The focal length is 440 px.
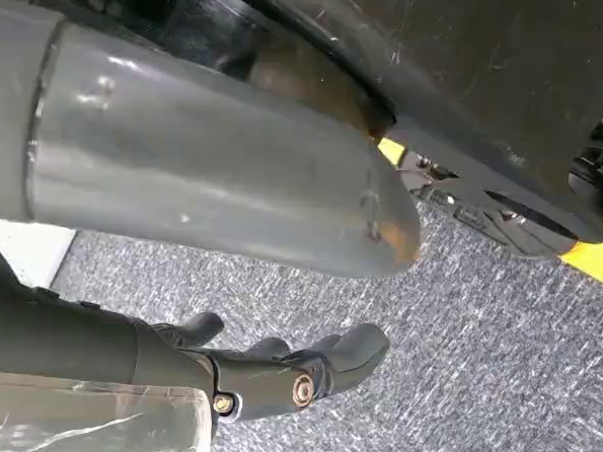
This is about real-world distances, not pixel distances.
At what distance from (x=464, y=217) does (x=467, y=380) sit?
0.213 meters

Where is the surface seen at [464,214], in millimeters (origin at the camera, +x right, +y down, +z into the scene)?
(214, -15, 593)

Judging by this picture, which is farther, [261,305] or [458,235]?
[261,305]

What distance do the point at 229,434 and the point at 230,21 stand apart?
788 millimetres

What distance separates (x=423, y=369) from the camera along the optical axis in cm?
61.3

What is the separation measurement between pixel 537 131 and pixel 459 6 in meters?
0.053

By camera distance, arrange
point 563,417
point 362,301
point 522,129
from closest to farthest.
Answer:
point 522,129 < point 563,417 < point 362,301

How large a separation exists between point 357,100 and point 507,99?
0.045m

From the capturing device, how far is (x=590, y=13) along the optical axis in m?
0.130

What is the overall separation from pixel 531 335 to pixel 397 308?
16.9cm

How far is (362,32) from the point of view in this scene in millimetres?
101

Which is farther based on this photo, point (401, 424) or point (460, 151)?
point (401, 424)

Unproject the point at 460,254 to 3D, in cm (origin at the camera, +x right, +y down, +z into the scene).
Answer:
(21.3, 3.9, 60.6)

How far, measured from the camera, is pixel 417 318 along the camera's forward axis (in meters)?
0.627

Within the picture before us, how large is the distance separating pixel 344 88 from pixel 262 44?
0.025 metres

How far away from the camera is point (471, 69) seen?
0.386 feet

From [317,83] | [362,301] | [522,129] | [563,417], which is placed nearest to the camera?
[317,83]

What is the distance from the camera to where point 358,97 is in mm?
118

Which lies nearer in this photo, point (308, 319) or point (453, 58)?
point (453, 58)

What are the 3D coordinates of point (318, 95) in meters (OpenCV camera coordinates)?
(0.004, -0.032, 0.109)

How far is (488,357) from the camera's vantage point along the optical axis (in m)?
0.574

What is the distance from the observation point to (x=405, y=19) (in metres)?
0.103

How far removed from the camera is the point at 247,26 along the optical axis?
98mm
